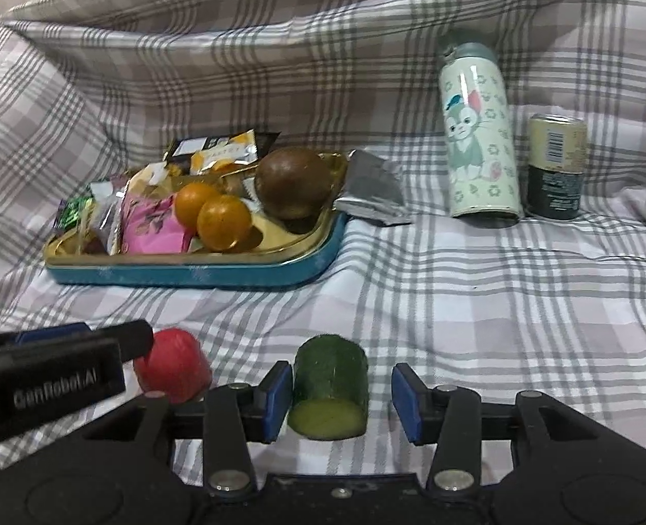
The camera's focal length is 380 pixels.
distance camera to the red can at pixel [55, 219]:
Not found.
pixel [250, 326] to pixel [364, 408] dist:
4.4 inches.
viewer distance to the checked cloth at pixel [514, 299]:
9.0 inches.
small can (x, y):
[555, 166]
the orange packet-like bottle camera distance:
Not in view.
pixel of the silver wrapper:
[373, 189]
